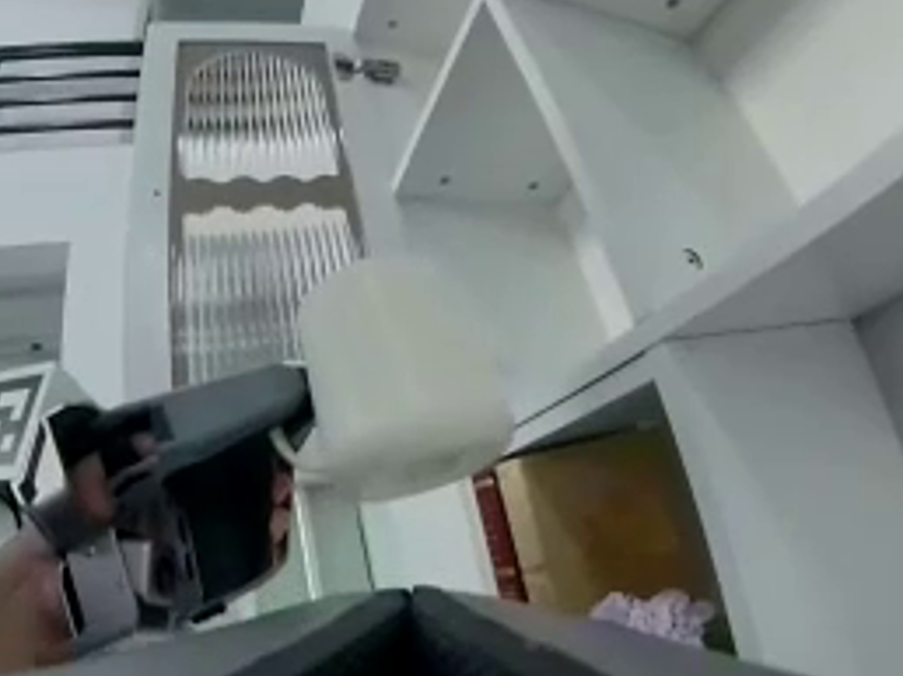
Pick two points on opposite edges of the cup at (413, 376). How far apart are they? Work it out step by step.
Actual size ≈ 8.6 cm
Edges: (308, 374), (500, 379)
Size in pixels = sqrt((500 - 308)^2 + (379 - 374)^2) = 192 px
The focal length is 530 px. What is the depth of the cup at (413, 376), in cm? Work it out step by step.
Distance from the camera = focal length * actual size / size in pixels = 530 * 8.6 / 192 = 23.7 cm
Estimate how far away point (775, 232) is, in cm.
19.6
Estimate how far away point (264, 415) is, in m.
0.243
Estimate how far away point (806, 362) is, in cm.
30.1
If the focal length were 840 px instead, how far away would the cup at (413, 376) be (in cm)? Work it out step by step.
Distance from the camera = focal length * actual size / size in pixels = 840 * 8.6 / 192 = 37.6 cm
